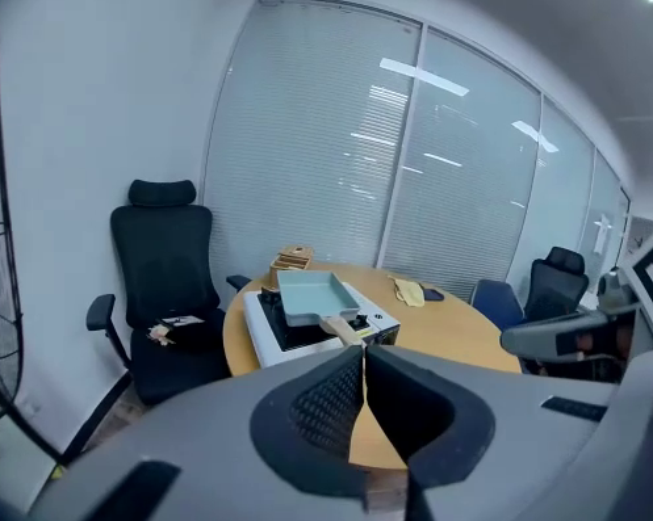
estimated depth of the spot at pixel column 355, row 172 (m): 0.947
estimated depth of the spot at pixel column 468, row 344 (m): 0.496
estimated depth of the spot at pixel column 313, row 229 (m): 1.042
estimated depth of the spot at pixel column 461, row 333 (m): 0.548
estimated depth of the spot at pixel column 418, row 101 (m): 0.806
